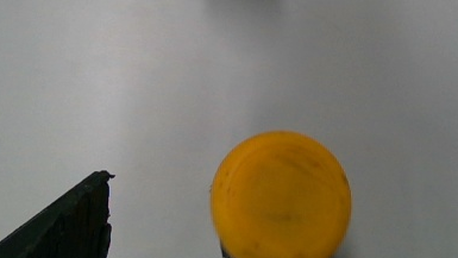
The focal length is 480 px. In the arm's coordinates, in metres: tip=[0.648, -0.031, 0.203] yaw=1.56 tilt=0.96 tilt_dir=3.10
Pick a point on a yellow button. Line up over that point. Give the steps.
Yellow button: pixel (281, 202)
Spot straight below the gripper: (287, 206)
Gap right in the image ≈ -0.002 m
Gap up in the image ≈ 0.001 m
Image right, in the arm's axes = (cos(yaw), sin(yaw)) = (cos(1.56), sin(1.56)) = (0.011, 1.000)
Image up, in the arm's axes = (-sin(yaw), cos(yaw)) = (-1.000, 0.011)
Move = gap right · image right + gap up · image up = -0.002 · (0.011, 1.000) + 0.001 · (-1.000, 0.011) = (-0.001, -0.002) m
Target = tip + move = (0.648, -0.031) + (-0.001, -0.002) = (0.647, -0.033) m
Length of the move = √((-0.001)² + (-0.002)²) = 0.002 m
Lined up before the move (within 0.02 m)? 0.002 < 0.02, so yes
